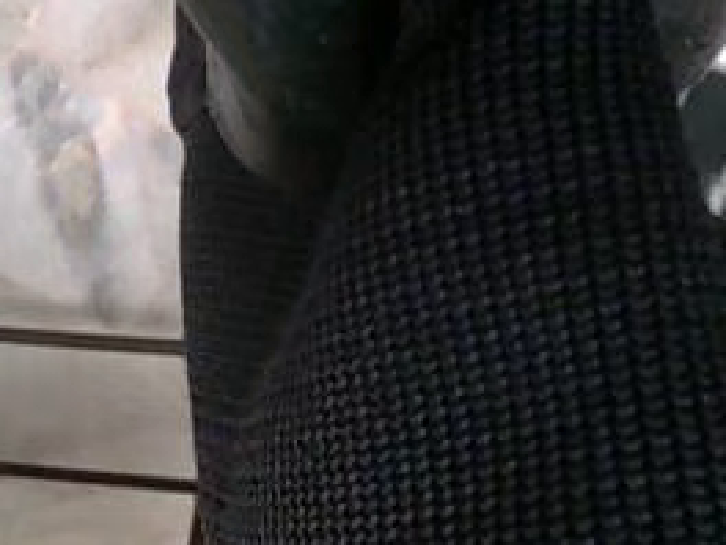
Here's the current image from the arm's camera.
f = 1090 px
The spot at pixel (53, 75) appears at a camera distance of 1.074 m.
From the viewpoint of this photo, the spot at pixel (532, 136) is 0.056 m away.
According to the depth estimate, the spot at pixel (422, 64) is 0.060 m from the camera.
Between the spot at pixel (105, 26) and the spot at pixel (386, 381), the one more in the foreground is the spot at pixel (386, 381).
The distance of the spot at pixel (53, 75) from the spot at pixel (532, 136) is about 1.080 m.
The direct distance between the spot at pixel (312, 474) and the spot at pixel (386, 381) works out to 0.008 m.
